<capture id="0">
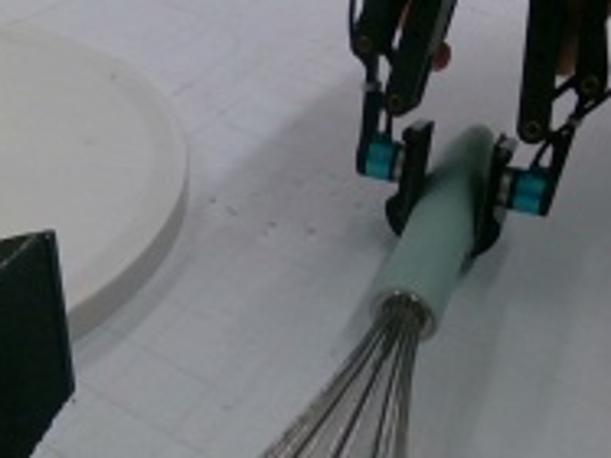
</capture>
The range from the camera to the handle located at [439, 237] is 0.231 meters.
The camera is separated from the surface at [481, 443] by 0.201 meters.
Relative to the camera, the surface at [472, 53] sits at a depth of 0.407 meters.
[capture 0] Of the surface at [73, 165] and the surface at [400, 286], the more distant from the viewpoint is the surface at [73, 165].
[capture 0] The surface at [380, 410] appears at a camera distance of 0.203 meters.
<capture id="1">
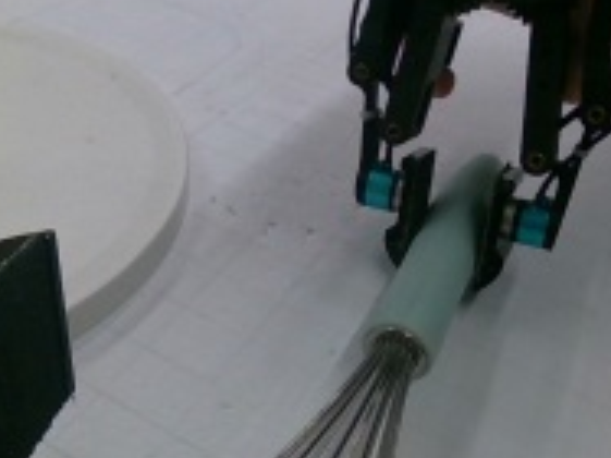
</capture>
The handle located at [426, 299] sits 0.212 meters from the camera.
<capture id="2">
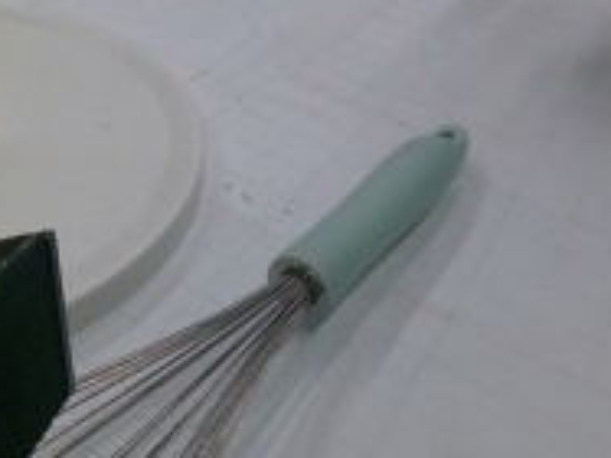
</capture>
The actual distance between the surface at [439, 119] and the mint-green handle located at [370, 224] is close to 0.121 meters.
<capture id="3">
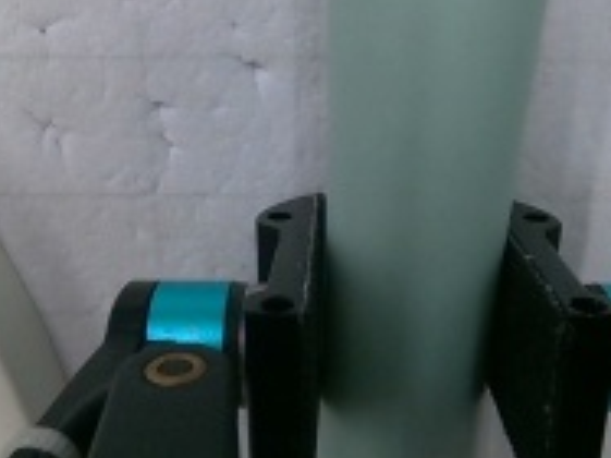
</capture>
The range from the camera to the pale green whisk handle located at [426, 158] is 0.068 meters.
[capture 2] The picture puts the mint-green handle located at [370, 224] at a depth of 0.228 meters.
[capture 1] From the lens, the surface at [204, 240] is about 0.252 meters away.
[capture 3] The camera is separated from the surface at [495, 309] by 0.081 meters.
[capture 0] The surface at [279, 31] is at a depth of 0.394 meters.
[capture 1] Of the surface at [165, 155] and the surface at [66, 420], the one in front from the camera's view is the surface at [66, 420].
